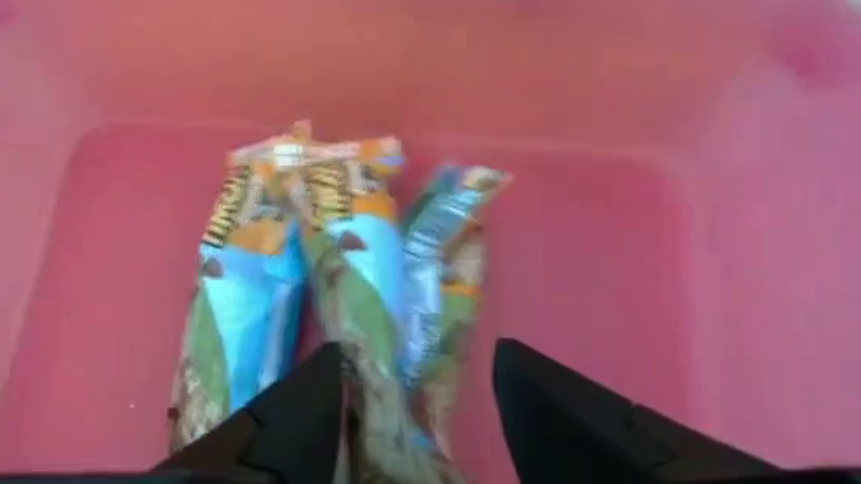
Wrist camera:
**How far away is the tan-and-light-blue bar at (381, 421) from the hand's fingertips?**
0.015 m, roughly.

